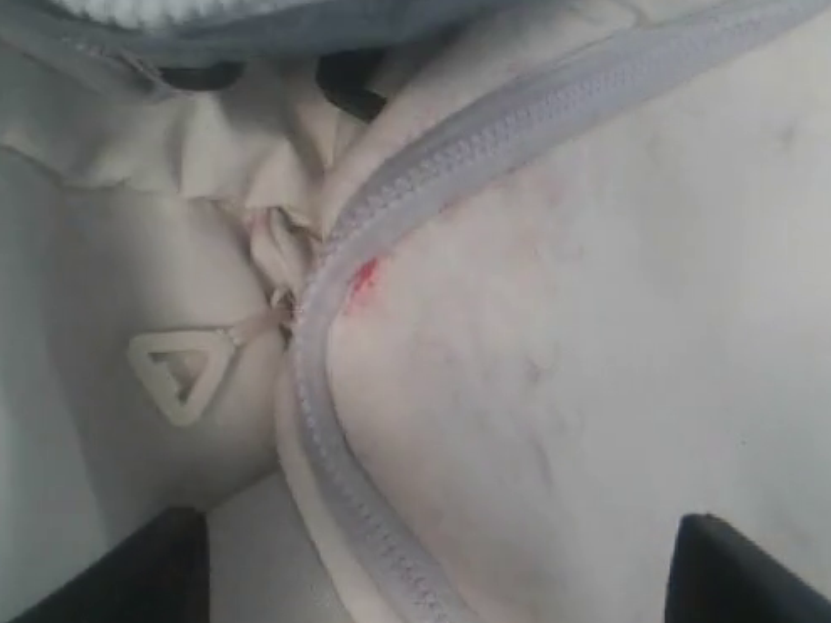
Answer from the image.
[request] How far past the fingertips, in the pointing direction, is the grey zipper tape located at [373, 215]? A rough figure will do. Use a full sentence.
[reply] The fingertips would draw even with the grey zipper tape located at [373, 215] after a forward move of 0.07 meters.
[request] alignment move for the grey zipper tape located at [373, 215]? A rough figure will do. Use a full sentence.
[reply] Getting the TCP in line with the grey zipper tape located at [373, 215] takes 0.02 meters left and 0.04 meters up.
